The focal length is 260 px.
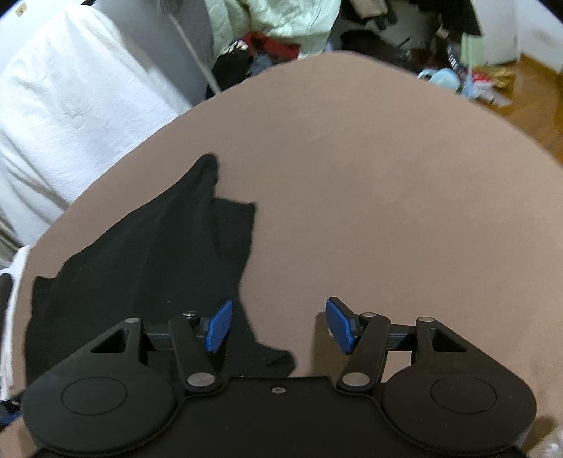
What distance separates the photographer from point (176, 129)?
50.6cm

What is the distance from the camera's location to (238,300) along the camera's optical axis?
0.22 meters

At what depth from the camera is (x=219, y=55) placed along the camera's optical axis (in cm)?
75.5

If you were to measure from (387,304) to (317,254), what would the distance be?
73mm

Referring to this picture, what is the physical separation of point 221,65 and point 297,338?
982 mm

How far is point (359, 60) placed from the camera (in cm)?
44.2

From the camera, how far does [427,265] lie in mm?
179

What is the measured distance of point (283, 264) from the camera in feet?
0.74

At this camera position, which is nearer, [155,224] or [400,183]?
[400,183]

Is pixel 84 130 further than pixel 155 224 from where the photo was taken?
Yes

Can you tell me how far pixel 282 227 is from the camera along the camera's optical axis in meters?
0.25

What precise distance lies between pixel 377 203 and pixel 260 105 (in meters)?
0.32

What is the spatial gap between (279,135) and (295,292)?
0.24m

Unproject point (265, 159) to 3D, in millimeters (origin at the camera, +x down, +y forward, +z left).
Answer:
(-111, 319, 13)

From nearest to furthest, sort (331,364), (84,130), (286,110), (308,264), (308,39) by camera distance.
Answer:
(331,364) < (308,264) < (286,110) < (84,130) < (308,39)

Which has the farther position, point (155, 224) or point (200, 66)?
point (200, 66)

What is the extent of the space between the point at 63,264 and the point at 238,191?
37.9 cm

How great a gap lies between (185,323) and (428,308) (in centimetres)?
16.1

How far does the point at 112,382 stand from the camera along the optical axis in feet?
0.16

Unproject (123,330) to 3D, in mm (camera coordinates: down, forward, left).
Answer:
(30, 79, 55)

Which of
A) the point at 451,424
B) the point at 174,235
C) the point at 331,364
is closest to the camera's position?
the point at 451,424

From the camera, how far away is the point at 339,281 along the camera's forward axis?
0.655ft

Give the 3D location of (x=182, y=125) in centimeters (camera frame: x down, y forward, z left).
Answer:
(-27.0, 50.7, 21.0)
